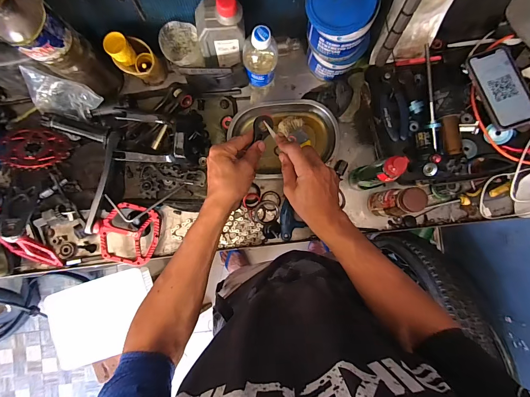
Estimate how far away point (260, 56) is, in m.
0.506
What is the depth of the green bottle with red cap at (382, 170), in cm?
52.6
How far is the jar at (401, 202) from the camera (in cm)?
52.2
